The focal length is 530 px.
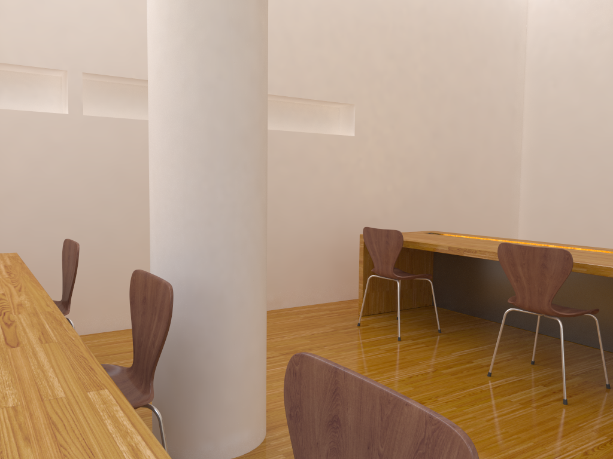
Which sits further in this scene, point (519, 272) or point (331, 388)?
point (519, 272)

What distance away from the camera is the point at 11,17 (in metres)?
3.03

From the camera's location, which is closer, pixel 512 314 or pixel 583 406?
pixel 583 406

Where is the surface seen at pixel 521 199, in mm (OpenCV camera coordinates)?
(2282, -315, 5646)

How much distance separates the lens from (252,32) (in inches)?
70.8

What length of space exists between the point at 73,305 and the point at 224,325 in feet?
6.33

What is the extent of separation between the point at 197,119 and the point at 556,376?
221 cm

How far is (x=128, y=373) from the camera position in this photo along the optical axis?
160 centimetres

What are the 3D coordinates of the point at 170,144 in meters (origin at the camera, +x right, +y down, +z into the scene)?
(-0.45, -0.28, 1.77)

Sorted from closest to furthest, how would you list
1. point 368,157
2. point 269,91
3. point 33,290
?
point 33,290, point 269,91, point 368,157

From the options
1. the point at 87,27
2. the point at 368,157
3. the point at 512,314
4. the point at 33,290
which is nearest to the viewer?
the point at 33,290

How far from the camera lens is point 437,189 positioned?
16.4ft

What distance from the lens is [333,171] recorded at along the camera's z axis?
14.2 feet

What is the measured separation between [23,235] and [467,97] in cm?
400

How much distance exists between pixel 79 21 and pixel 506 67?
160 inches

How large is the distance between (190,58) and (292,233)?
2.52 m

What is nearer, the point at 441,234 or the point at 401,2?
the point at 441,234

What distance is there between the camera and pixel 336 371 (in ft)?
2.55

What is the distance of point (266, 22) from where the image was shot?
1.89m

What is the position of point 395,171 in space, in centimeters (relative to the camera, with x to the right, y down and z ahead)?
(79, -51, 469)

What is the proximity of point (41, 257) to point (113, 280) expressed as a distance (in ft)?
1.48

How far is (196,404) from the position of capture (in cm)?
181

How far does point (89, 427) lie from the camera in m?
0.76
